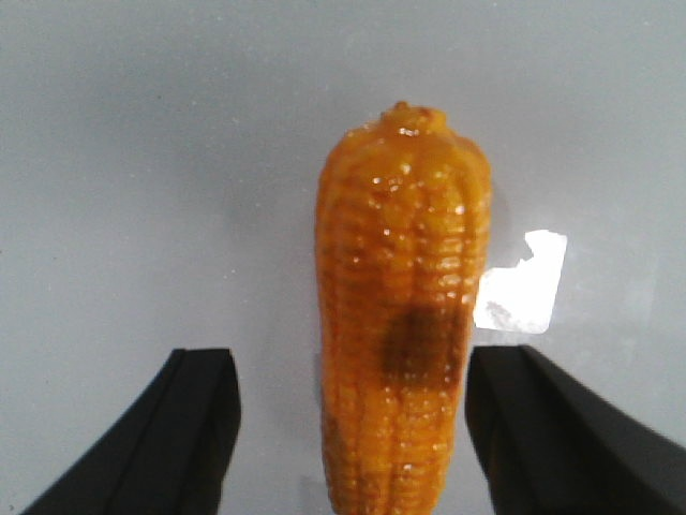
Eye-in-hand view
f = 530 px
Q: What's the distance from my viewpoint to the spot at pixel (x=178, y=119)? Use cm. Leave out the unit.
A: 15.7
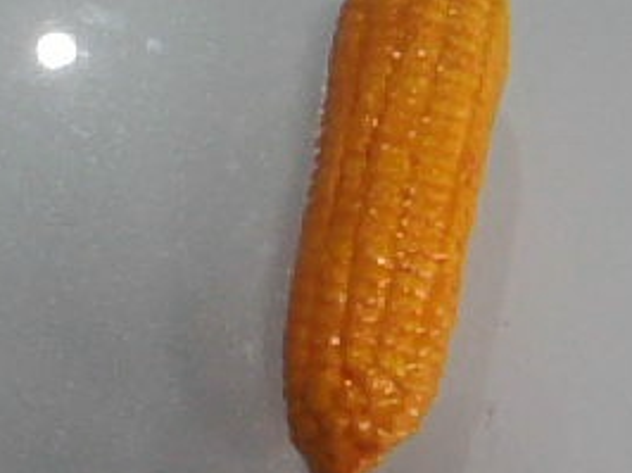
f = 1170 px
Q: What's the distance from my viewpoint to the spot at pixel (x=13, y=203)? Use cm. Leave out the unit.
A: 30.9
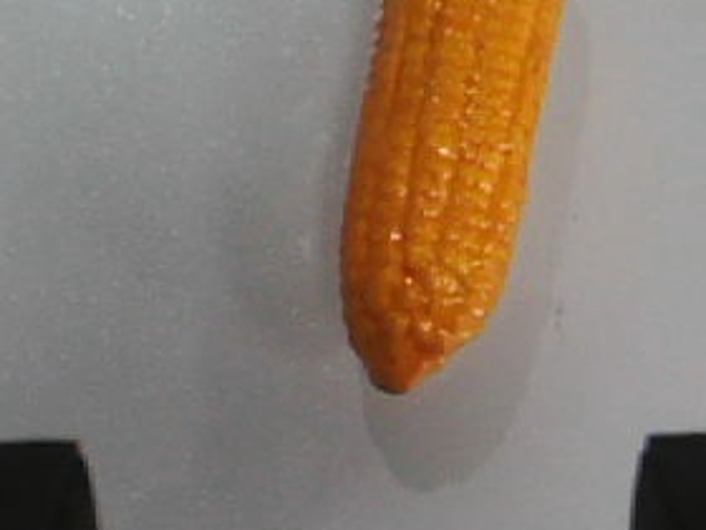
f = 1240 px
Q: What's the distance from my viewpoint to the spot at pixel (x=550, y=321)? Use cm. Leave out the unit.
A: 29.8
